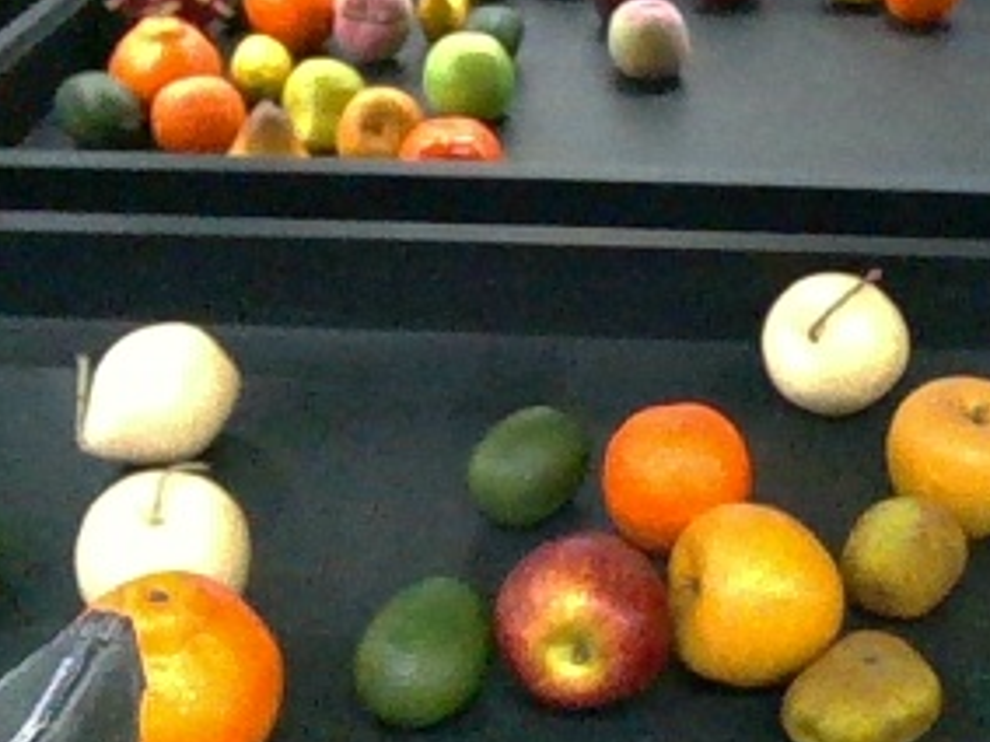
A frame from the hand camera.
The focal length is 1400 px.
Input: Given the orange @ (680, 470) and the red apple @ (582, 617), return the one farther from the camera.
Output: the orange
Input: What width must the gripper clear to close on the red apple @ (582, 617) (cm)?
Output: 8.1 cm
Input: Measure the straight-line distance from the orange @ (680, 470) to the yellow apple @ (967, 449). Report lengths in cm.
Output: 15.9 cm
